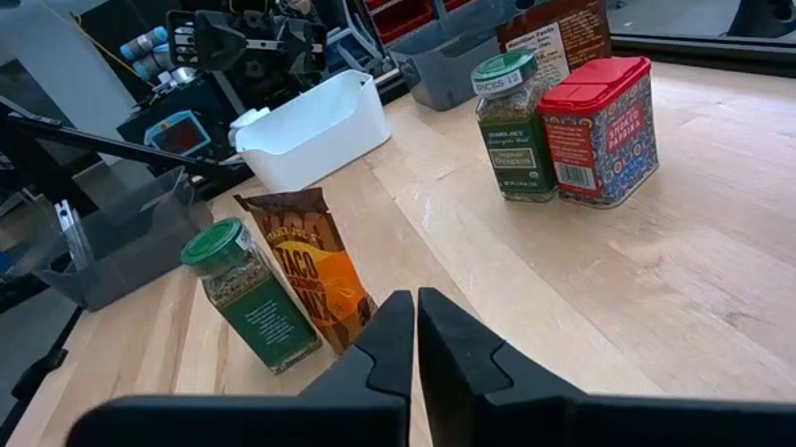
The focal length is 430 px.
Toward the red box seen at x=597, y=109, the green-lidded jar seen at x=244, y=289 must move in the image in this vertical direction: up.
To line up with the gripper, the red box seen at x=597, y=109 should be shifted sideways, as seen in the image, to the left.
The gripper lines up with the green-lidded jar by moving to the left.
